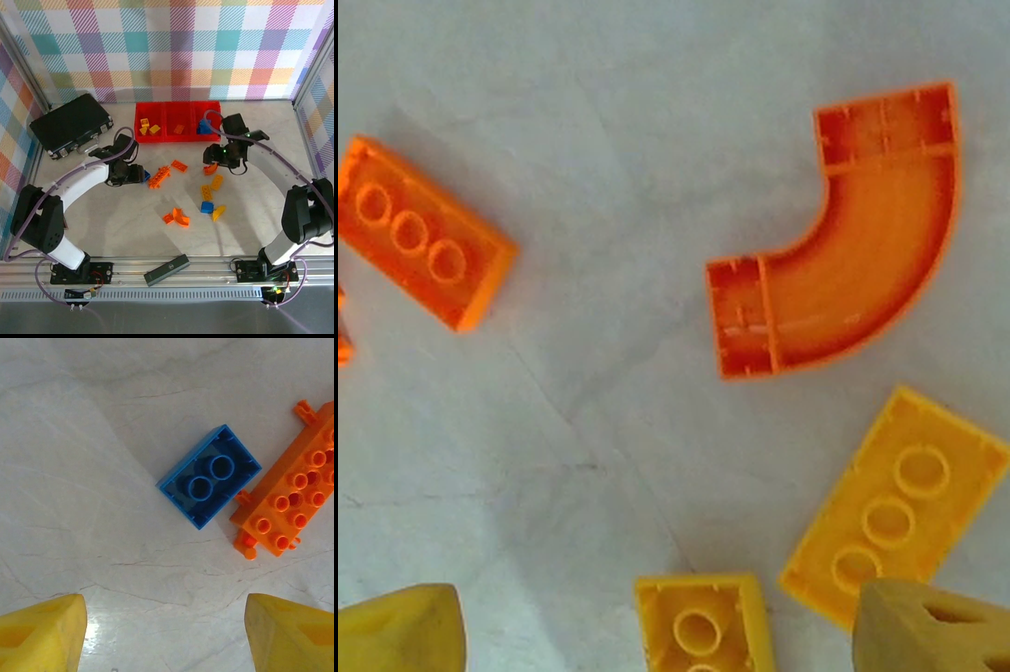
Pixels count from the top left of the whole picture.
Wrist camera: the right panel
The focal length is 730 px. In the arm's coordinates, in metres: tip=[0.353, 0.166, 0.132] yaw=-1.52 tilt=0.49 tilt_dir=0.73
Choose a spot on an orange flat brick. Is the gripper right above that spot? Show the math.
Orange flat brick: pixel (417, 232)
Where the gripper would land: (791, 437)
Gap right in the image: about -0.114 m
Gap up in the image: about 0.061 m
Image right, in the arm's axes = (cos(yaw), sin(yaw)) = (cos(-1.52), sin(-1.52)) = (0.051, -0.999)
Image up, in the arm's axes = (-sin(yaw), cos(yaw)) = (0.999, 0.051)
Move = gap right * image right + gap up * image up = -0.114 * (0.051, -0.999) + 0.061 * (0.999, 0.051) = (0.055, 0.117) m
New position = tip + move = (0.353, 0.166) + (0.055, 0.117) = (0.408, 0.283) m
Length of the move = sqrt(0.055^2 + 0.117^2) = 0.129 m
Lined up (within 0.02 m)? 0.129 >= 0.02, so no
